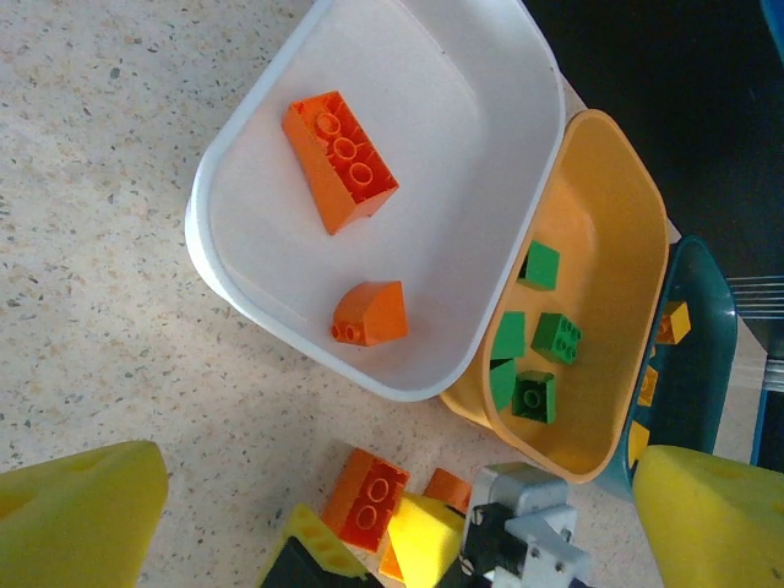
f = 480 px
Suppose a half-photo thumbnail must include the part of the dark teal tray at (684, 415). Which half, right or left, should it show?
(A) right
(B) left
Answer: A
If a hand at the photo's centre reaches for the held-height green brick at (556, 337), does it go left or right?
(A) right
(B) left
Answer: A
